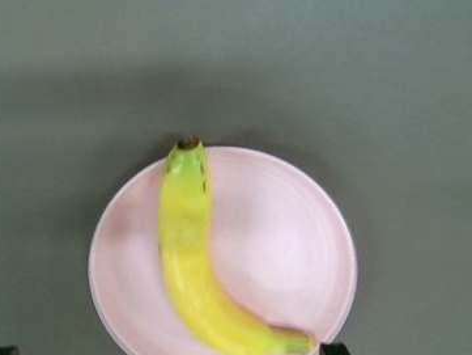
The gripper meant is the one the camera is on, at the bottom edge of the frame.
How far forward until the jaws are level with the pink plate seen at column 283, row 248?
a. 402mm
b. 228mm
b. 228mm
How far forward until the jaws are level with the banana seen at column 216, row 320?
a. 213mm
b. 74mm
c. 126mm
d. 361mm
a. 213mm
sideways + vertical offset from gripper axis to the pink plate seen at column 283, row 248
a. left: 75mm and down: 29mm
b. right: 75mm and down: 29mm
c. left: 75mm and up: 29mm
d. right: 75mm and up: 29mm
b. right: 75mm and down: 29mm
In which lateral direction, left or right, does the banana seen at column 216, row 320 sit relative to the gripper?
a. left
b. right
b. right
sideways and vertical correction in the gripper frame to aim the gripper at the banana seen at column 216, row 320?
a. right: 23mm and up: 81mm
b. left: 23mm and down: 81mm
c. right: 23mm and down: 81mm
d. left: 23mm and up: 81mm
c. right: 23mm and down: 81mm
